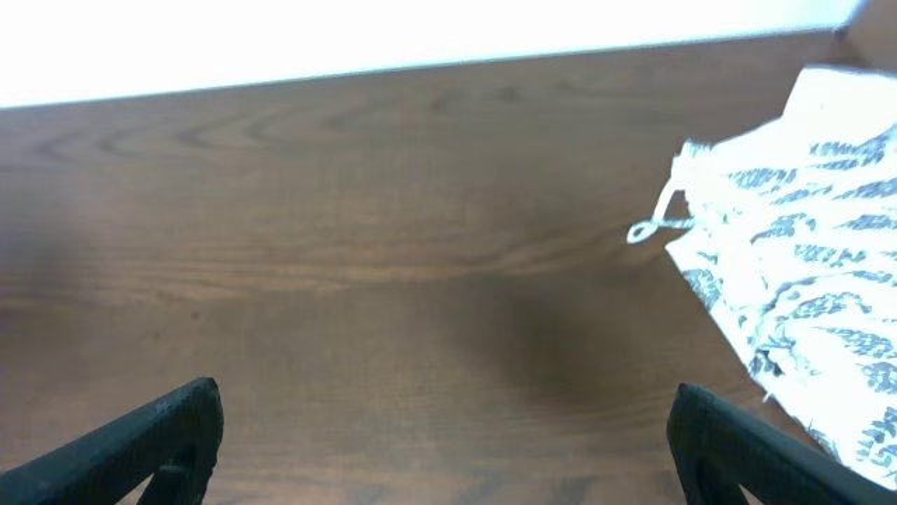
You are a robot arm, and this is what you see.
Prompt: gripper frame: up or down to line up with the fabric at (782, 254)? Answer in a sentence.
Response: For pointing at the fabric at (782, 254), the required vertical shift in the gripper's frame is down.

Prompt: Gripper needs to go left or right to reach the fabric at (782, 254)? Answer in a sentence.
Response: With respect to the fingers, the fabric at (782, 254) is located on the right.

